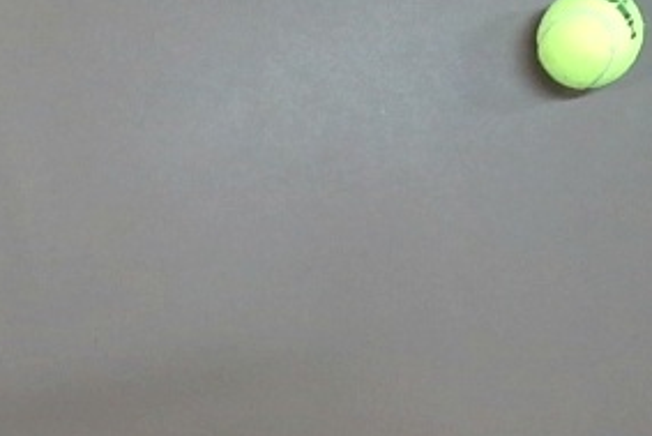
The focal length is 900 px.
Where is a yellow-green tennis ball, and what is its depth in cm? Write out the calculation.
Position in the image: (590, 33)
Endpoints: (537, 36), (641, 36)
Apparent size = 641 - 537 = 104 px
True size ~ 6.4 cm
Depth = focal length * true size / apparent size = 900 * 6.4 / 104 = 55.4 cm
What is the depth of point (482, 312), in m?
0.657
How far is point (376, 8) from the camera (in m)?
0.623
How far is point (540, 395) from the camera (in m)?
0.667
